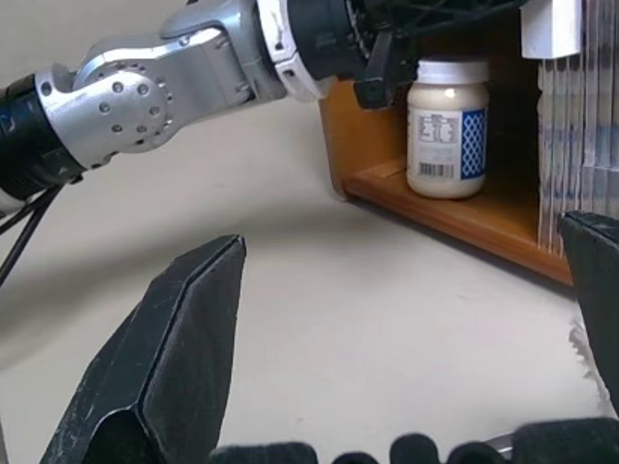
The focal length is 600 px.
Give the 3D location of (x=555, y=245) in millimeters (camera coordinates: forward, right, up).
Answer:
(306, 129, -7)

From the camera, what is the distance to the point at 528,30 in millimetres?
260

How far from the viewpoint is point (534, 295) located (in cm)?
31.9

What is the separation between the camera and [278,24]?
0.866 feet

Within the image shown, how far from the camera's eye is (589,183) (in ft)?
0.908

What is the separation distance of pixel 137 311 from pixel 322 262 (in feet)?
0.983

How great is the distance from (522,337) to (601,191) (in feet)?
0.261

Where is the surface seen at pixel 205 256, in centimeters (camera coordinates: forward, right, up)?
(9.9, -1.7, -0.4)

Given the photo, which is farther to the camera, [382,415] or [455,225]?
[455,225]

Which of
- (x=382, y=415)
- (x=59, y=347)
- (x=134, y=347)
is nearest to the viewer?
(x=134, y=347)

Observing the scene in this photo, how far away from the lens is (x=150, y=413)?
7.0 centimetres

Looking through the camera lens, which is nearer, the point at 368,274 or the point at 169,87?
the point at 169,87

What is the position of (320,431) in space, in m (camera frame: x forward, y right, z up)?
(0.242, 0.005, -0.080)

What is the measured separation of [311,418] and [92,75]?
0.186m

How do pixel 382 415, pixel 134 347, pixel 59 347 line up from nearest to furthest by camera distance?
pixel 134 347 → pixel 382 415 → pixel 59 347

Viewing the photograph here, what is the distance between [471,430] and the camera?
0.771ft

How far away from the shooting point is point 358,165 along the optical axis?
0.463 m

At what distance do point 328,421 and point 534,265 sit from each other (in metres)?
0.147

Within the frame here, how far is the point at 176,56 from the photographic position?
0.276 meters

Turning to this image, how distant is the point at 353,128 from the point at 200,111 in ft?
0.594

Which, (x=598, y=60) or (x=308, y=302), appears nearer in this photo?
(x=598, y=60)

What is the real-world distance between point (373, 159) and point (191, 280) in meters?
0.391

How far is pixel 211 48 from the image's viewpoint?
0.276 m
